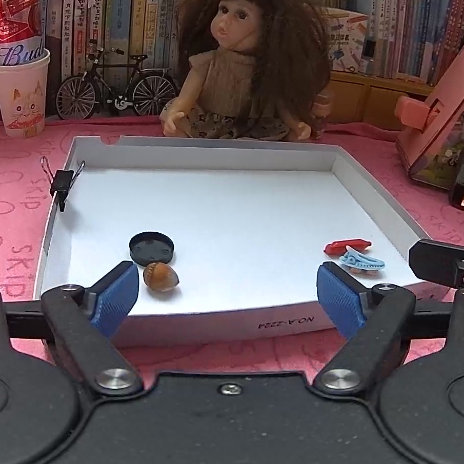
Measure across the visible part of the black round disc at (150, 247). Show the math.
Real size ~ 3.4 cm
Opposite edges: (129, 250), (173, 245)
Apparent size = sqrt((173 - 129)**2 + (250 - 245)**2) = 44 px
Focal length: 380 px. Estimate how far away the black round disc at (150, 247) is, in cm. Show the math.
Depth = focal length * real size / apparent size = 380 * 3.4 / 44 = 29.4 cm
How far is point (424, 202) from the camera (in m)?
0.430
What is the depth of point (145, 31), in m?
0.502
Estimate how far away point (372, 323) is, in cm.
7.9
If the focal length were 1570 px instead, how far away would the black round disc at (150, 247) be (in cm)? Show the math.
Depth = focal length * real size / apparent size = 1570 * 3.4 / 44 = 121.3 cm
